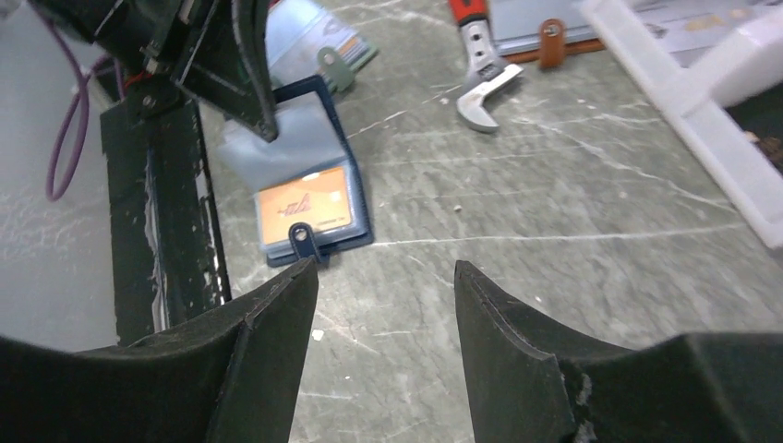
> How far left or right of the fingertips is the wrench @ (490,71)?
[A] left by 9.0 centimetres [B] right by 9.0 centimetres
[B] right by 9.0 centimetres
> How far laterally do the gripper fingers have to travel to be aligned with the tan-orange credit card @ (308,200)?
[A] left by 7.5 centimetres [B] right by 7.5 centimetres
[A] left by 7.5 centimetres
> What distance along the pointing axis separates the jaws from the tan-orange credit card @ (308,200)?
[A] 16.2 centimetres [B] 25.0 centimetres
[A] 16.2 centimetres
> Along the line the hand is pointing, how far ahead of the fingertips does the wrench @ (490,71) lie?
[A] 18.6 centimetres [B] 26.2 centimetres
[B] 26.2 centimetres
